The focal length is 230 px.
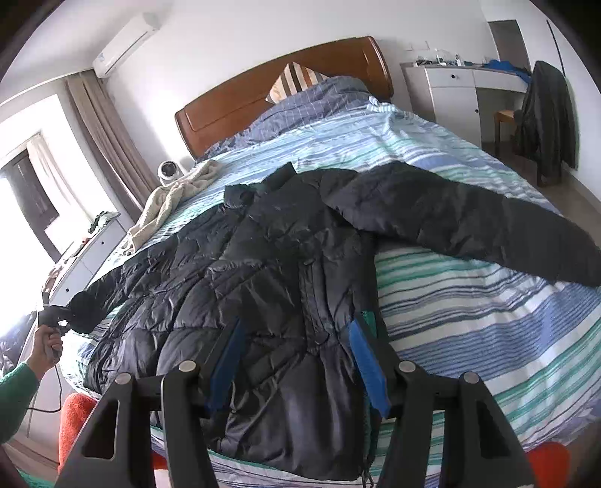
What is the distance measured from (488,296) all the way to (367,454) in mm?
196

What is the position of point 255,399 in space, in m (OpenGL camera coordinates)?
(-0.033, -0.111, -0.160)

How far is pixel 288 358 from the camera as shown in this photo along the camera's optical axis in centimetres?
18.7

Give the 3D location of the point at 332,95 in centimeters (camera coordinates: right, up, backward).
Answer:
(22.7, 104.2, -118.3)

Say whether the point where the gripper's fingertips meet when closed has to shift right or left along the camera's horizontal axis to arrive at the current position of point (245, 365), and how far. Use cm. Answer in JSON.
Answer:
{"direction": "left", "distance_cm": 4.7}

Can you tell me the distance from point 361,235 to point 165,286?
34.7 centimetres

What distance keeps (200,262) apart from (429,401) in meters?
0.407

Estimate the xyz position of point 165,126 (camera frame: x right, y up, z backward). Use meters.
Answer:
(-1.296, 1.329, -1.742)

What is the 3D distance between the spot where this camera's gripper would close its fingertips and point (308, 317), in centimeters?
9.5

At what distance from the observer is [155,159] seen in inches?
79.09

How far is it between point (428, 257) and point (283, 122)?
4.601ft

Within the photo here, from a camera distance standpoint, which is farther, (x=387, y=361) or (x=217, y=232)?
(x=217, y=232)

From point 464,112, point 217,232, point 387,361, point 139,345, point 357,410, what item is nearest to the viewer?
point 387,361

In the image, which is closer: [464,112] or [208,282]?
[208,282]

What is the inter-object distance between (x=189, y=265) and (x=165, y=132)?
7.209ft

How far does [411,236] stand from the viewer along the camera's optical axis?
0.269 m

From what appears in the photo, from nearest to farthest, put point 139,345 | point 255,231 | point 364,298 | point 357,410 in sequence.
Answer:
point 357,410 < point 364,298 < point 139,345 < point 255,231

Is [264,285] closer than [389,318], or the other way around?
[389,318]

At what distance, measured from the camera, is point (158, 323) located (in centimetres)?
28.1

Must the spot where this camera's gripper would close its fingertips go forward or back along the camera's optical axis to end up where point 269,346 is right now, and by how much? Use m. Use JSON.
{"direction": "forward", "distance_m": 0.074}

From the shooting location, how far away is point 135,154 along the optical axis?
188.3 centimetres

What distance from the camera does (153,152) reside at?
1953mm

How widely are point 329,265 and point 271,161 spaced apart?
0.728 meters

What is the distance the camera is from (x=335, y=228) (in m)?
0.321

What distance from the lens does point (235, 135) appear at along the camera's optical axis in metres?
1.650

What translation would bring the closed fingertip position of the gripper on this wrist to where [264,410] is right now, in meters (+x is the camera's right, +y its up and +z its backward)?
(-0.025, -0.078, -0.020)

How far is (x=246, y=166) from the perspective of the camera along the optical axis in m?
0.966
